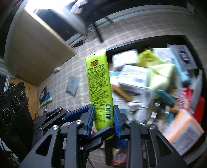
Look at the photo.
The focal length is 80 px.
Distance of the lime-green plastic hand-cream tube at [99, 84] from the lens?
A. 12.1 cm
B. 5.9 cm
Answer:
A
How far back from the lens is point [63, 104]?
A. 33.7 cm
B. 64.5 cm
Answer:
A
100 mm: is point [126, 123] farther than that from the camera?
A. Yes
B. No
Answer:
B
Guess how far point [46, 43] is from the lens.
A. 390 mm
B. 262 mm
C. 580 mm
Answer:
B
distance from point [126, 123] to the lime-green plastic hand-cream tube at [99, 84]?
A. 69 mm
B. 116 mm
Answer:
A
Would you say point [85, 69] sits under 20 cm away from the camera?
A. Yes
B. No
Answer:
B
